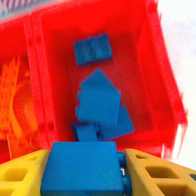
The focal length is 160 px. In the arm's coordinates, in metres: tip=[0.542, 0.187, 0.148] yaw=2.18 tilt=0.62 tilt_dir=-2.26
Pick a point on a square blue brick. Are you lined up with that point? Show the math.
Square blue brick: at (79, 161)
Going straight down, the gripper lands at: (86, 158)
Gap right in the image: about 0.000 m
Gap up in the image: about 0.003 m
Image right, in the arm's axes = (cos(yaw), sin(yaw)) = (cos(2.18), sin(2.18)) = (-0.572, 0.820)
Image up, in the arm's axes = (-sin(yaw), cos(yaw)) = (-0.820, -0.572)
Move = gap right * image right + gap up * image up = 0.000 * (-0.572, 0.820) + 0.003 * (-0.820, -0.572) = (-0.002, -0.002) m
Target = tip + move = (0.542, 0.187) + (-0.002, -0.002) = (0.540, 0.185) m
Length of the move = sqrt((-0.002)^2 + (-0.002)^2) = 0.003 m
Lined up (within 0.02 m)? 0.003 < 0.02, so yes
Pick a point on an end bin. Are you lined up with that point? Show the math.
End bin: at (165, 81)
Going straight down, the gripper lands at: (86, 158)
Gap right in the image: about 0.060 m
Gap up in the image: about 0.054 m
Image right, in the arm's axes = (cos(yaw), sin(yaw)) = (cos(2.18), sin(2.18)) = (-0.572, 0.820)
Image up, in the arm's axes = (-sin(yaw), cos(yaw)) = (-0.820, -0.572)
Move = gap right * image right + gap up * image up = 0.060 * (-0.572, 0.820) + 0.054 * (-0.820, -0.572) = (-0.079, 0.018) m
Target = tip + move = (0.542, 0.187) + (-0.079, 0.018) = (0.463, 0.205) m
Length of the move = sqrt((-0.079)^2 + 0.018^2) = 0.081 m
Lined up (within 0.02 m)? 0.081 >= 0.02, so no
